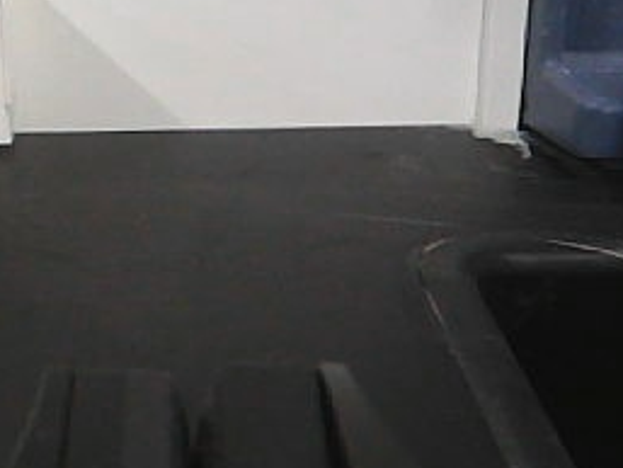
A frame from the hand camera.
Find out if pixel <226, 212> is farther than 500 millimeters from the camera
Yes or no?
yes
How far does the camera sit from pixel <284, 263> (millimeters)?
624 millimeters
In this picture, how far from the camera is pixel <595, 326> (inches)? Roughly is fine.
25 inches
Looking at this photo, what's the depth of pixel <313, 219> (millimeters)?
673 millimeters
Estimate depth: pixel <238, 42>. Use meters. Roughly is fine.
0.79 meters
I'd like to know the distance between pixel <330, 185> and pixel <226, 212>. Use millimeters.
75 millimeters
